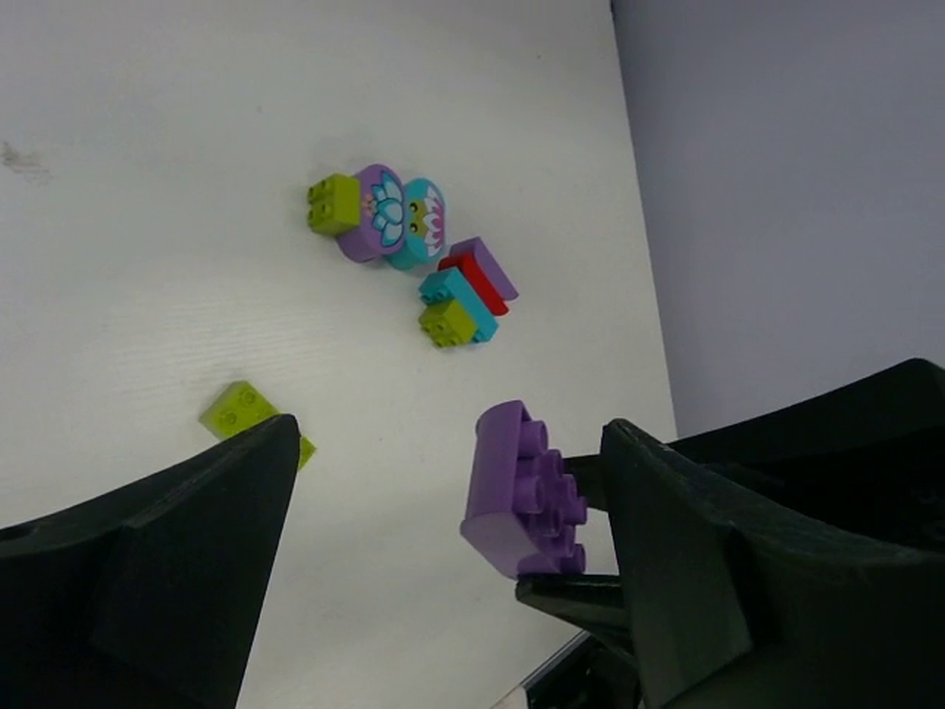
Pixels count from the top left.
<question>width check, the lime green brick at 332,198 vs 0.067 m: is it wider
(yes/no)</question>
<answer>no</answer>
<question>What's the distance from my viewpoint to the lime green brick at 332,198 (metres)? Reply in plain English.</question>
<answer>I'd say 0.372 m.</answer>
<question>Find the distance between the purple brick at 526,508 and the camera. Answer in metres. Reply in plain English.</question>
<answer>Somewhere near 0.140 m.</answer>
